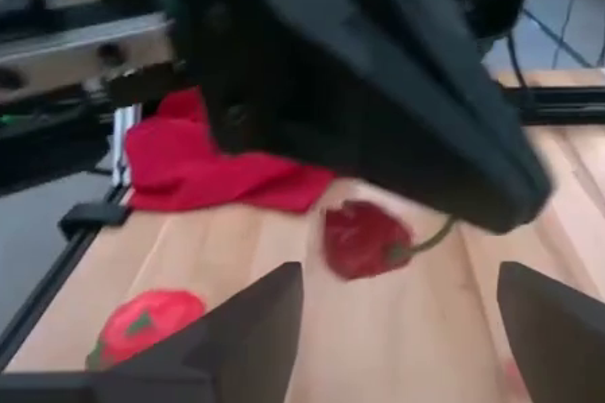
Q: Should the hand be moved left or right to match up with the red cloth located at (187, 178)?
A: Left, I think.
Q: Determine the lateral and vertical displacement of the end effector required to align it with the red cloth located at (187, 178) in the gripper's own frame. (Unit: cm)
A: It's 18.7 cm left and 7.5 cm down in the gripper's frame.
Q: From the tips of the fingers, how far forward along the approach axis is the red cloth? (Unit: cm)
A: Estimated 31.5 cm.
